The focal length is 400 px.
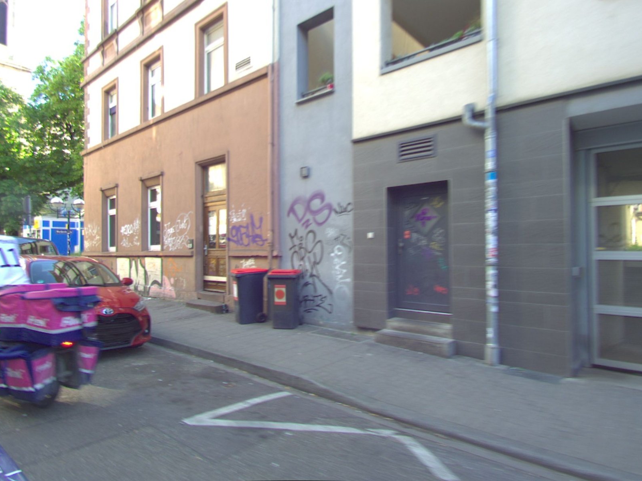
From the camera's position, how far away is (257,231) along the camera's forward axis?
27.8 ft

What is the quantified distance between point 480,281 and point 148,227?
980 cm

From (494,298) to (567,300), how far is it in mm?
785

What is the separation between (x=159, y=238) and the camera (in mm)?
12298

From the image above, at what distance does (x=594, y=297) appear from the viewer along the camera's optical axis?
17.9 ft

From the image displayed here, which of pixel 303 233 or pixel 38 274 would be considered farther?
pixel 303 233

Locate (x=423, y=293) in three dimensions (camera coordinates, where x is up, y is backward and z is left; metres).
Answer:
(-0.82, -6.49, -1.62)

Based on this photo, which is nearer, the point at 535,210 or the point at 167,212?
the point at 535,210

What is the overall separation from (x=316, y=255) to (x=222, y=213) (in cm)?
334

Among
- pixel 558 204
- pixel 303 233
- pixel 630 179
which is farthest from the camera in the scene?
pixel 303 233

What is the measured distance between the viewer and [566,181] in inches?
198

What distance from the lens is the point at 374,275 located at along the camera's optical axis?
6.68 m

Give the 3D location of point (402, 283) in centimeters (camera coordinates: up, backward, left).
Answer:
(-69, -668, -133)

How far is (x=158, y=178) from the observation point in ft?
36.8

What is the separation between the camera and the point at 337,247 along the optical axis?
7254mm

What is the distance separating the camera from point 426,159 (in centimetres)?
614

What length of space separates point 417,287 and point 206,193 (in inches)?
235

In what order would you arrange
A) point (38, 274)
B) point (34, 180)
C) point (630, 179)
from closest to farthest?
point (38, 274)
point (630, 179)
point (34, 180)

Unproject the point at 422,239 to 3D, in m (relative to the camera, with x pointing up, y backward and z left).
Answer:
(0.02, -6.49, -1.61)

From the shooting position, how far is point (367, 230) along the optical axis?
22.2 feet

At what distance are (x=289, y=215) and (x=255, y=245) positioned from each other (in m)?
1.09

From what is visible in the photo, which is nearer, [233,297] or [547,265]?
[547,265]

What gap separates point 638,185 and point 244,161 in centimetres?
674
